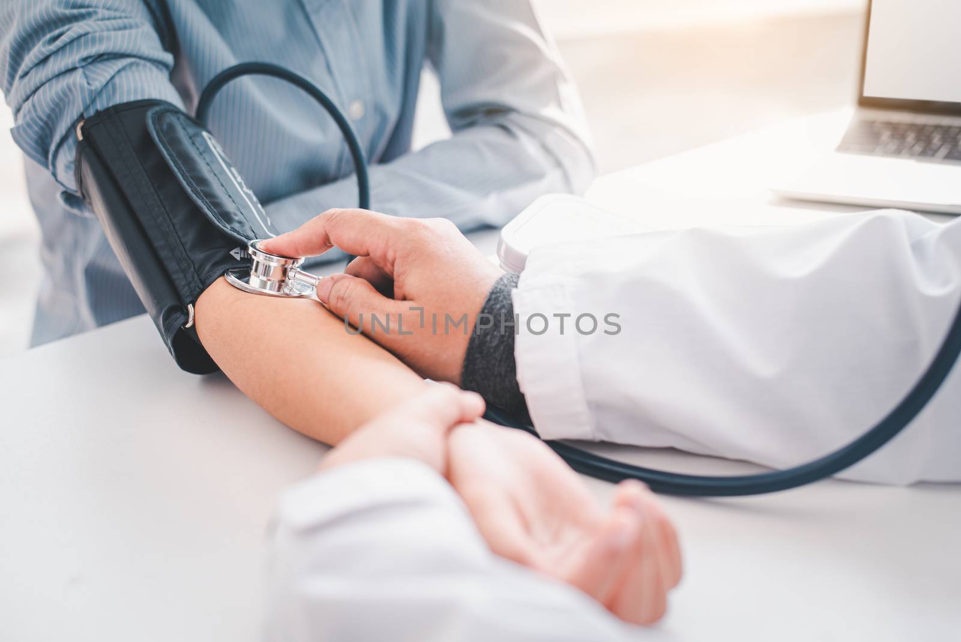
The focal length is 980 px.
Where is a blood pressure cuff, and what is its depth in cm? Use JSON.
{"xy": [166, 211], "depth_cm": 54.0}
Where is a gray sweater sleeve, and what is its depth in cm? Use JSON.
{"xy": [495, 351], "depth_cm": 45.8}
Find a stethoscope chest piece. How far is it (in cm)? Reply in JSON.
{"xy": [273, 276], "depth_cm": 51.5}
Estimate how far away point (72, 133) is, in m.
0.592
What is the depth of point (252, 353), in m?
0.480
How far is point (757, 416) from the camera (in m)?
0.426
